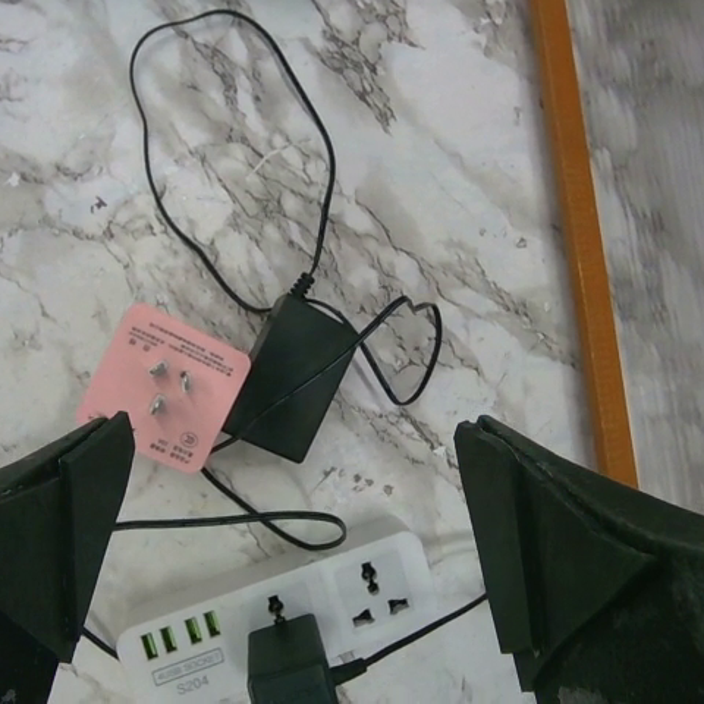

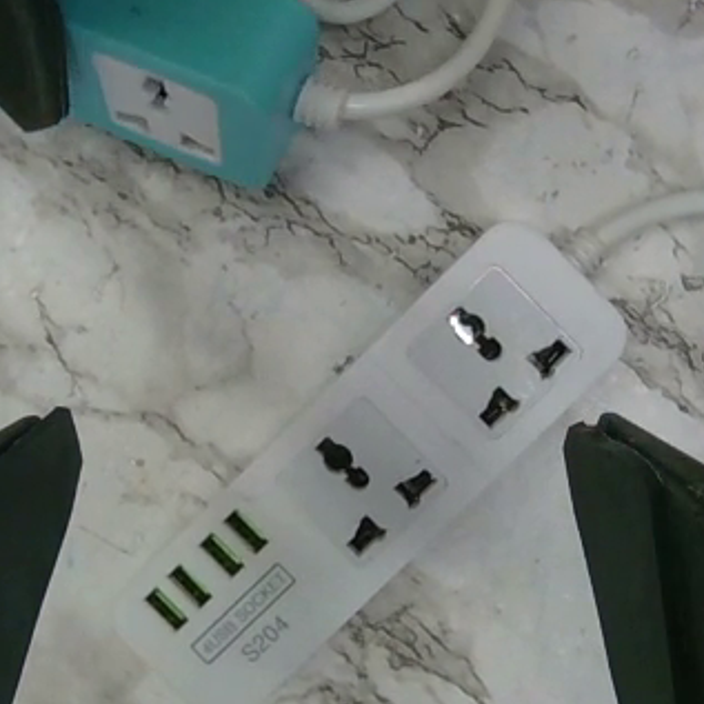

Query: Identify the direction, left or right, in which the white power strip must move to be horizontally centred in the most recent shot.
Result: Left
